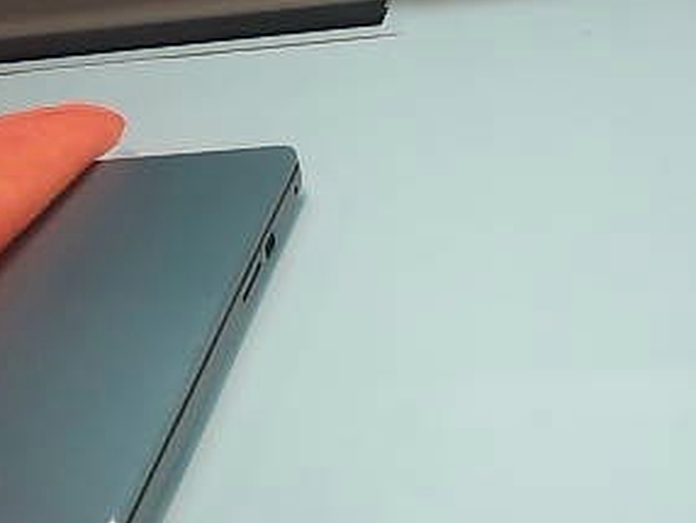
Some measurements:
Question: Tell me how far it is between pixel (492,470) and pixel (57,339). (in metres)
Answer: 0.160 metres

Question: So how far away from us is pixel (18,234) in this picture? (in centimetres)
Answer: 45.7 centimetres

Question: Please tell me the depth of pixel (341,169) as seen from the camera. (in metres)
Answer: 0.505 metres

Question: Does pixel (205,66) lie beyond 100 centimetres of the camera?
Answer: Nope

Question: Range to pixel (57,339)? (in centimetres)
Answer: 38.7 centimetres

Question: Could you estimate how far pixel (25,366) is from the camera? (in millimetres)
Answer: 377 millimetres

